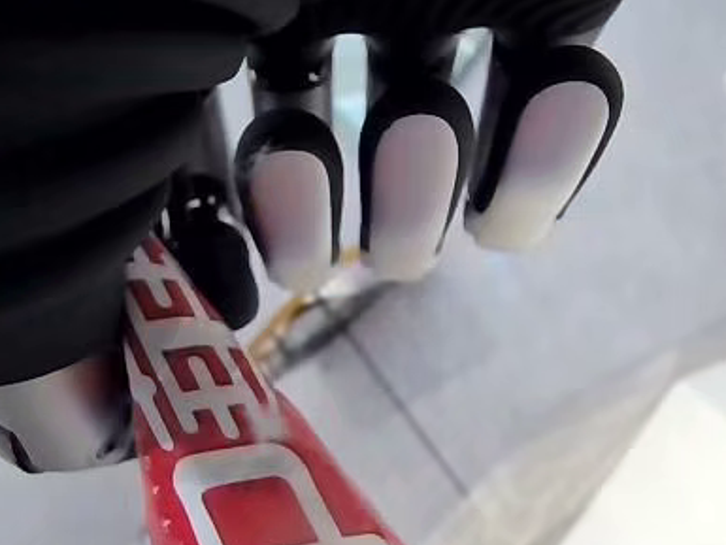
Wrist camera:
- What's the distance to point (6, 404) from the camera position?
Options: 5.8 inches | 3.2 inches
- 3.2 inches
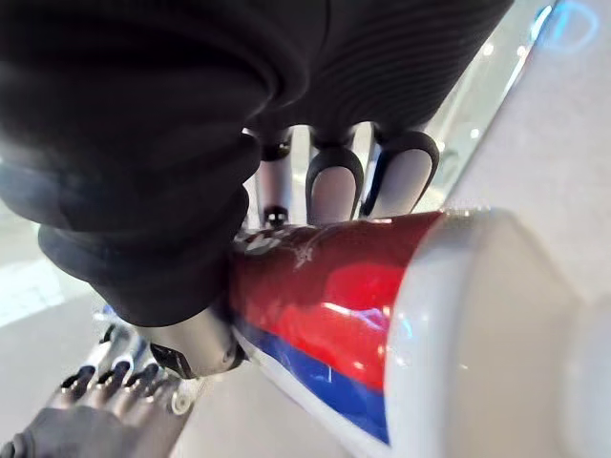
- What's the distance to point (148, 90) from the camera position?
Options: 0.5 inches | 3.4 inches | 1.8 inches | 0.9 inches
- 1.8 inches
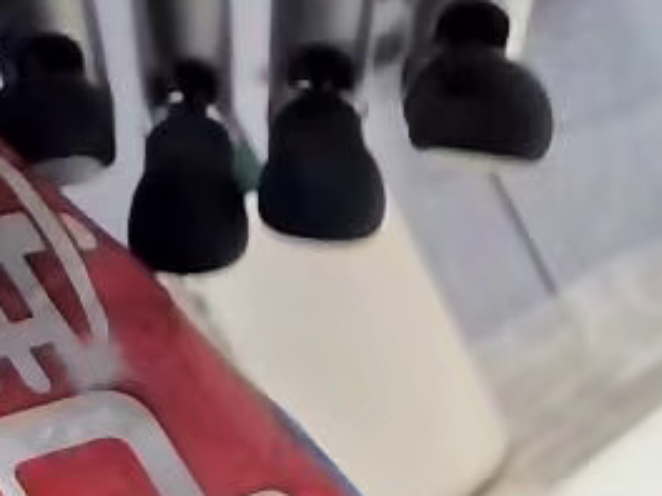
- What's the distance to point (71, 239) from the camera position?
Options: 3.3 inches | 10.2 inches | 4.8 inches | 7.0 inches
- 3.3 inches
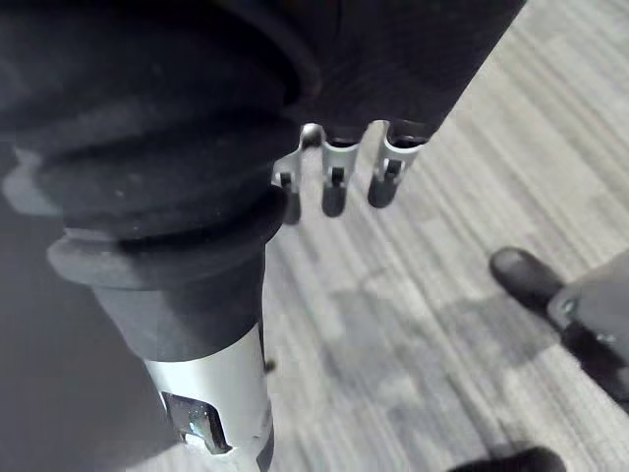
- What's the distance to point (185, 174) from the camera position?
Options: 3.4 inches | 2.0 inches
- 2.0 inches
